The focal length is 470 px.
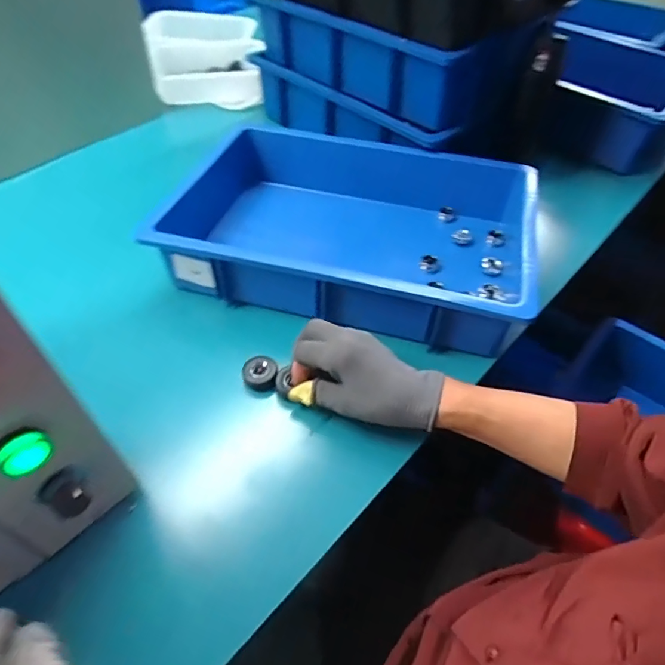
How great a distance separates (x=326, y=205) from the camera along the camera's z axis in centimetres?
74.5

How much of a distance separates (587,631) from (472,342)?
12.24 inches

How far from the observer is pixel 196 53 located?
1.08m

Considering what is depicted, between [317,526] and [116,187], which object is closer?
[317,526]

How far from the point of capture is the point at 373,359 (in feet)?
1.45

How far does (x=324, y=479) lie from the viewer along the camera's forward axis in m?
0.47

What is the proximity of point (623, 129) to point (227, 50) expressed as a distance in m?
0.82

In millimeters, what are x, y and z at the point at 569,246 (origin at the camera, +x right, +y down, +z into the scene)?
(411, -149, 820)

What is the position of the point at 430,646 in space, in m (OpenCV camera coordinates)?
(0.084, 0.270, 0.407)

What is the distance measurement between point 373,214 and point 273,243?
16.2 centimetres

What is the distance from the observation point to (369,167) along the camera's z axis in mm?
713

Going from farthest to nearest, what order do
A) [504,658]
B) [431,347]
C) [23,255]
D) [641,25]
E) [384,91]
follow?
[641,25]
[384,91]
[23,255]
[431,347]
[504,658]

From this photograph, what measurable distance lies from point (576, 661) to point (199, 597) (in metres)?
0.28

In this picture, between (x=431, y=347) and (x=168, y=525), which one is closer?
(x=168, y=525)

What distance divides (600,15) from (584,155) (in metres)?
0.51

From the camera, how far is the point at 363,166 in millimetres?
715

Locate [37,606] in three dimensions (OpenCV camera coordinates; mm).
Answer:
(-216, 201, 347)

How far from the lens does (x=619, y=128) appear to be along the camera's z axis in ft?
2.67

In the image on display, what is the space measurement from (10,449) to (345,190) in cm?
58.5

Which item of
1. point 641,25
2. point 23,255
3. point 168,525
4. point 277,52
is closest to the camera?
point 168,525

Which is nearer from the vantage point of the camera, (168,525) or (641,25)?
(168,525)

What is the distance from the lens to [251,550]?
0.43m

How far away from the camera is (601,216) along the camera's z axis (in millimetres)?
814
